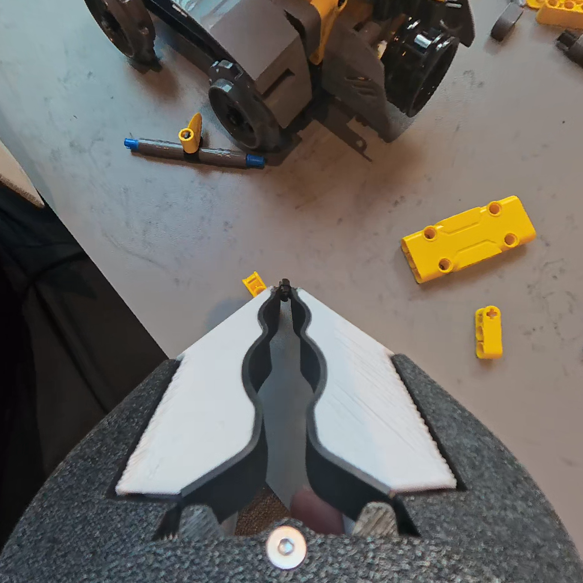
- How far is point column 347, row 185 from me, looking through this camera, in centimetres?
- 18.1 centimetres
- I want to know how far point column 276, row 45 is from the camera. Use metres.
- 0.132 metres
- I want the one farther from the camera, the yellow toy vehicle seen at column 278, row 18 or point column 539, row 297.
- Point column 539, row 297
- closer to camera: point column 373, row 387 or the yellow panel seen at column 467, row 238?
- Point column 373, row 387
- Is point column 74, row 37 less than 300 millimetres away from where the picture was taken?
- Yep
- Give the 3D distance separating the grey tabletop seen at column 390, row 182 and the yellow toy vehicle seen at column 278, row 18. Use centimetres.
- 8.3 centimetres
